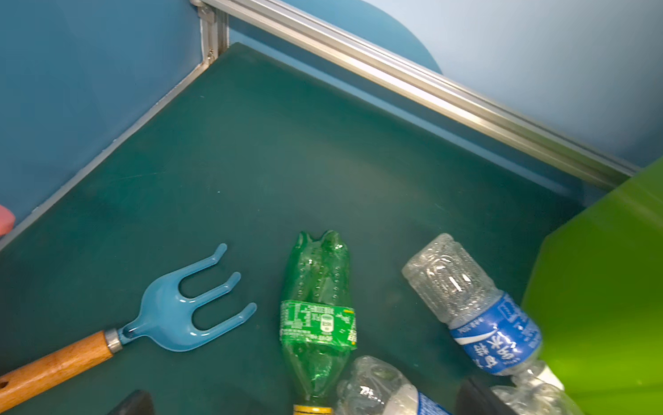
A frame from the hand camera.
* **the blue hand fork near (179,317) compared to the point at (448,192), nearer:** blue hand fork near (179,317)
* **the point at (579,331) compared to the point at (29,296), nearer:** point at (29,296)
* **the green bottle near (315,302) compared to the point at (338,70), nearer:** green bottle near (315,302)
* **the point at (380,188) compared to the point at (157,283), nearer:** point at (157,283)
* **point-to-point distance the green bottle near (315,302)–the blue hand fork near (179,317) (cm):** 12
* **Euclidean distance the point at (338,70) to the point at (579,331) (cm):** 41
